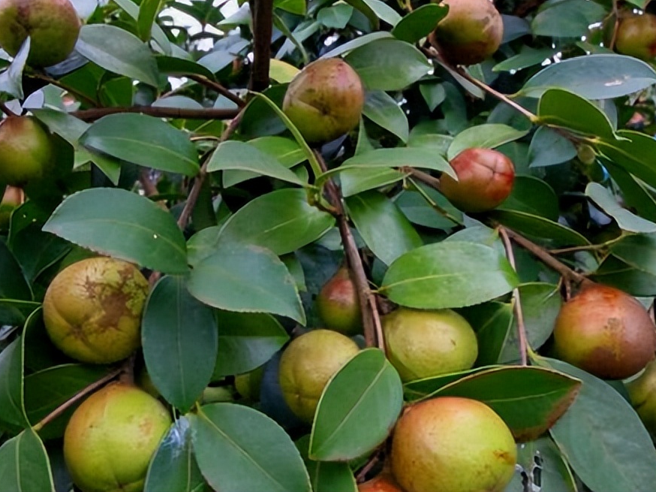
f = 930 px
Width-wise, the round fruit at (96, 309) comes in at 0.037 metres.
